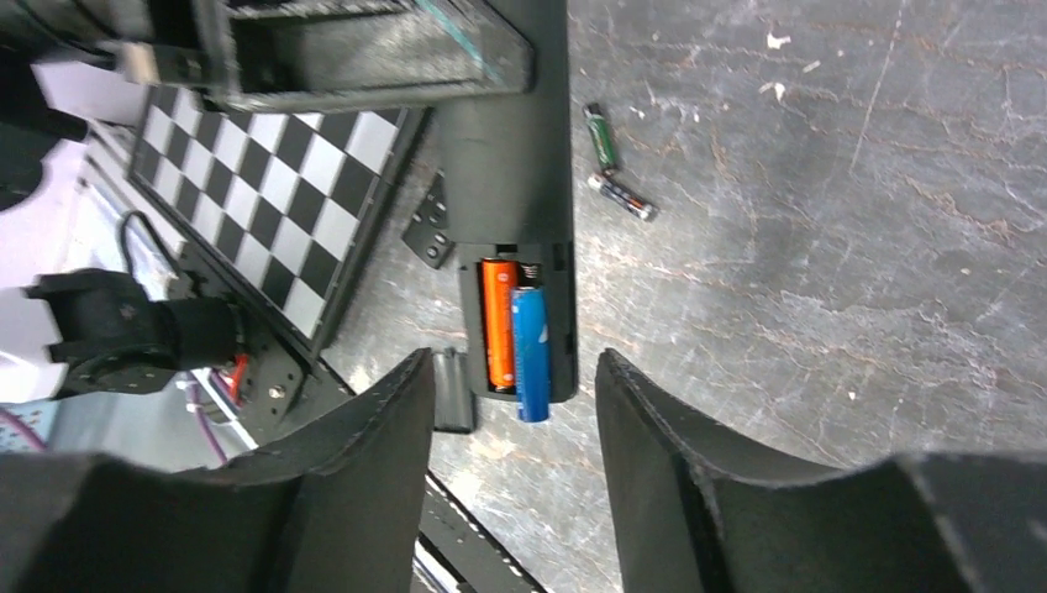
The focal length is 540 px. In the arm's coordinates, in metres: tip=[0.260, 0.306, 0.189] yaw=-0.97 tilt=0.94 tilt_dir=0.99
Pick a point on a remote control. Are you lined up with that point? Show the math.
Remote control: at (426, 240)
Going straight down, the gripper lands at: (538, 351)
Gap right in the image ≈ -0.160 m
Gap up in the image ≈ 0.046 m
Image right, in the arm's axes = (cos(yaw), sin(yaw)) = (cos(-0.97), sin(-0.97)) = (0.565, -0.825)
Image up, in the arm's axes = (-sin(yaw), cos(yaw)) = (0.825, 0.565)
Move = gap right · image right + gap up · image up = -0.160 · (0.565, -0.825) + 0.046 · (0.825, 0.565) = (-0.052, 0.158) m
Goal = tip + move = (0.260, 0.306) + (-0.052, 0.158) = (0.208, 0.464) m
Length of the move = √((-0.052)² + 0.158²) = 0.166 m
Lined up (within 0.02 m)? 0.166 ≥ 0.02, so no
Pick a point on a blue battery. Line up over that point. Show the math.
Blue battery: at (529, 297)
Going straight down, the gripper lands at: (538, 351)
Gap right in the image ≈ -0.002 m
Gap up in the image ≈ 0.017 m
Image right, in the arm's axes = (cos(yaw), sin(yaw)) = (cos(-0.97), sin(-0.97)) = (0.565, -0.825)
Image up, in the arm's axes = (-sin(yaw), cos(yaw)) = (0.825, 0.565)
Move = gap right · image right + gap up · image up = -0.002 · (0.565, -0.825) + 0.017 · (0.825, 0.565) = (0.013, 0.011) m
Goal = tip + move = (0.260, 0.306) + (0.013, 0.011) = (0.273, 0.317) m
Length of the move = √(0.013² + 0.011²) = 0.017 m
Lined up before moving (within 0.02 m)? 0.017 < 0.02, so yes
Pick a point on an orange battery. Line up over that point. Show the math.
Orange battery: at (499, 271)
Going straight down, the gripper lands at: (538, 351)
Gap right in the image ≈ -0.011 m
Gap up in the image ≈ 0.025 m
Image right, in the arm's axes = (cos(yaw), sin(yaw)) = (cos(-0.97), sin(-0.97)) = (0.565, -0.825)
Image up, in the arm's axes = (-sin(yaw), cos(yaw)) = (0.825, 0.565)
Move = gap right · image right + gap up · image up = -0.011 · (0.565, -0.825) + 0.025 · (0.825, 0.565) = (0.014, 0.023) m
Goal = tip + move = (0.260, 0.306) + (0.014, 0.023) = (0.274, 0.329) m
Length of the move = √(0.014² + 0.023²) = 0.027 m
Lined up before moving (within 0.02 m)? 0.027 ≥ 0.02, so no
